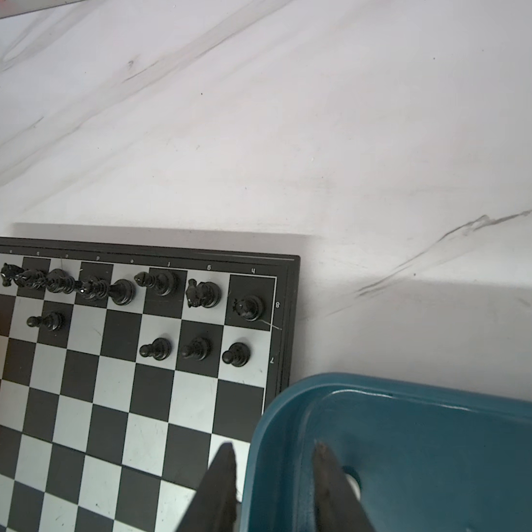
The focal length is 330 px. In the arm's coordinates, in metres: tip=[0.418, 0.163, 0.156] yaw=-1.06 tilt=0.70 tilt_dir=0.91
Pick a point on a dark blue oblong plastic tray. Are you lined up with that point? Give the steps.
Dark blue oblong plastic tray: pixel (510, 489)
Where the gripper would land if it went straight down: (327, 387)
Offset right in the image ≈ 0.103 m
Offset up in the image ≈ -0.050 m
Image right, in the arm's axes = (cos(yaw), sin(yaw)) = (cos(-1.06), sin(-1.06)) = (0.489, -0.872)
Image up, in the arm's axes = (-sin(yaw), cos(yaw)) = (0.872, 0.489)
Move = offset right × image right + offset up × image up = 0.103 × (0.489, -0.872) + (-0.050) × (0.872, 0.489) = (0.007, -0.114) m
Target = tip + move = (0.418, 0.163) + (0.007, -0.114) = (0.425, 0.049) m
Length of the move = √(0.007² + (-0.114)²) = 0.114 m
Lined up (within 0.02 m)? 0.114 ≥ 0.02, so no
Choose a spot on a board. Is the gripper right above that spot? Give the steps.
Board: pixel (90, 430)
Where the gripper would land if it went straight down: (327, 387)
Offset right in the image ≈ -0.187 m
Offset up in the image ≈ -0.036 m
Image right, in the arm's axes = (cos(yaw), sin(yaw)) = (cos(-1.06), sin(-1.06)) = (0.489, -0.872)
Image up, in the arm's axes = (-sin(yaw), cos(yaw)) = (0.872, 0.489)
Move = offset right × image right + offset up × image up = -0.187 × (0.489, -0.872) + (-0.036) × (0.872, 0.489) = (-0.123, 0.145) m
Target = tip + move = (0.418, 0.163) + (-0.123, 0.145) = (0.295, 0.308) m
Length of the move = √((-0.123)² + 0.145²) = 0.190 m
Lined up (within 0.02 m)? 0.190 ≥ 0.02, so no
